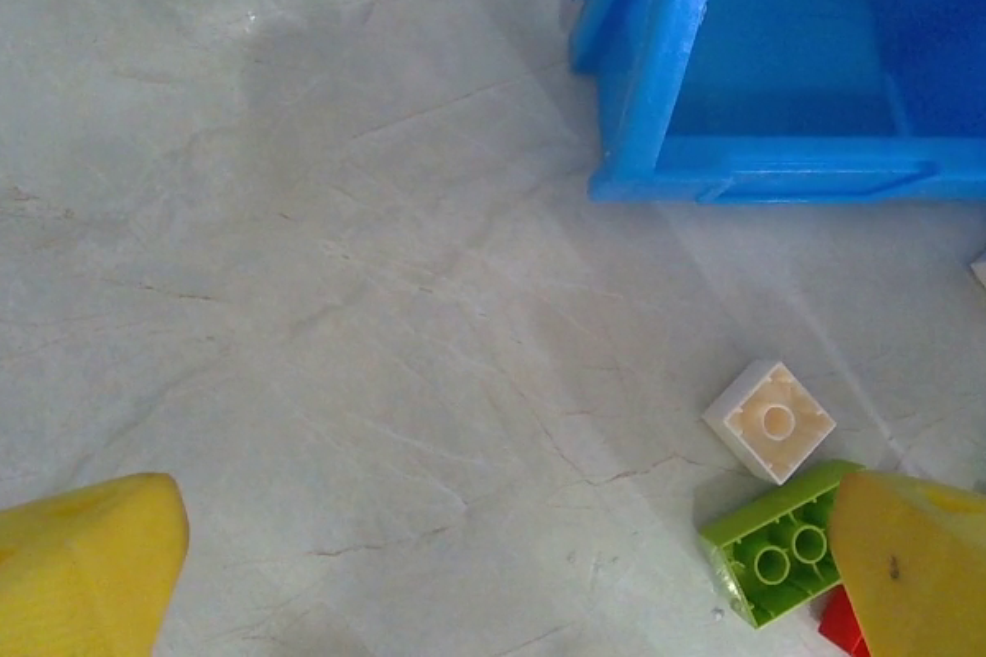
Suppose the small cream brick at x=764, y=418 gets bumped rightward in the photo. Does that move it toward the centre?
no
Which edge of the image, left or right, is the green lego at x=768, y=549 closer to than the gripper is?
right
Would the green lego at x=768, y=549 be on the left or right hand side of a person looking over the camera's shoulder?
right
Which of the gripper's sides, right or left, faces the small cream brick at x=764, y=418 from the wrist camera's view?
right
